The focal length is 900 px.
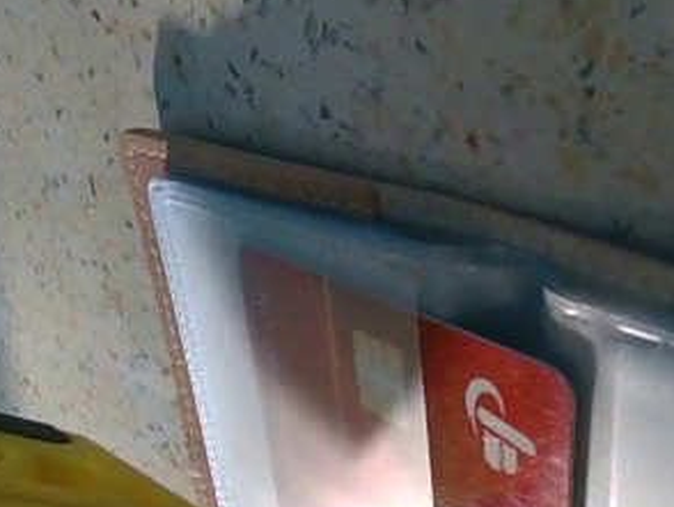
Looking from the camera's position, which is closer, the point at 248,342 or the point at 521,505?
the point at 521,505

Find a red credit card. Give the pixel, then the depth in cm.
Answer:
[496,464], 9.7 cm

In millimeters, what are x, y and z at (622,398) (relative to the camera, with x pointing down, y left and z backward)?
(14, -27, -82)

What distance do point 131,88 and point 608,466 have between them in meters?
0.100

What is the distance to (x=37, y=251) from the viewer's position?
0.212m

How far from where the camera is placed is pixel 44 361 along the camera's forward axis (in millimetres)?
239

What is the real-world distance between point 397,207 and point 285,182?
0.021 m

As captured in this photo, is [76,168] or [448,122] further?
[76,168]

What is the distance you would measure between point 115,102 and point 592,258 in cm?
9.6

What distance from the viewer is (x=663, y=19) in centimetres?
7.4

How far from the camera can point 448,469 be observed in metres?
0.105

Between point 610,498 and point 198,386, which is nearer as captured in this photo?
point 610,498

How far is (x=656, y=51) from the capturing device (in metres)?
0.076

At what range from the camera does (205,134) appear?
0.452 ft

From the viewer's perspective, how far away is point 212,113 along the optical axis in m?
0.134

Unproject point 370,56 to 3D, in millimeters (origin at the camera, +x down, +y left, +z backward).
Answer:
(-22, -4, -104)

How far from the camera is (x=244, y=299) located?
131 mm

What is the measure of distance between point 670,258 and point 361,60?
43mm
